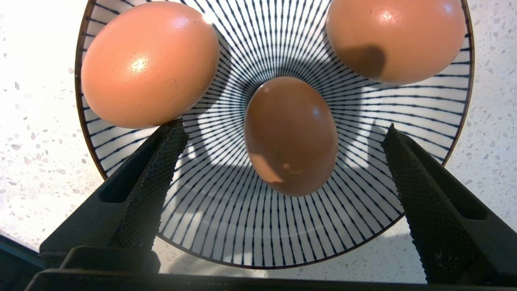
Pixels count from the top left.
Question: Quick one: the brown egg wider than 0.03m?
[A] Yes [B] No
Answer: A

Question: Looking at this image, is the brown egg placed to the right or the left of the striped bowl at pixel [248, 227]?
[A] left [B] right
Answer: A

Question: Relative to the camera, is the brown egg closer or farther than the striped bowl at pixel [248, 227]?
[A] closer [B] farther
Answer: A

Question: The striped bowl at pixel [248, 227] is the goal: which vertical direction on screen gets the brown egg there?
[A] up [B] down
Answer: B

